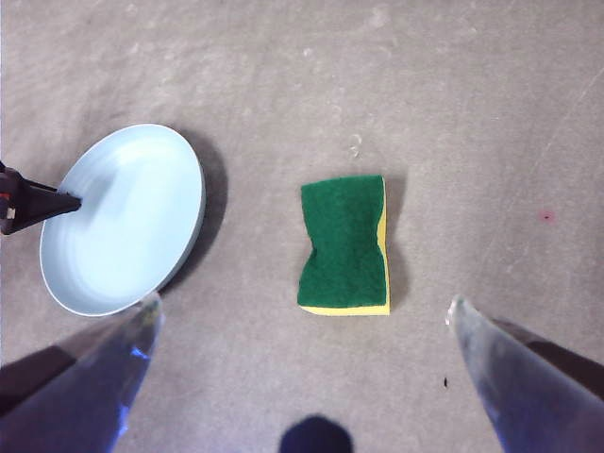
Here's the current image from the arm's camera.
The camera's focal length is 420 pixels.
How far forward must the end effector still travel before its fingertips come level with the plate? 11.6 inches
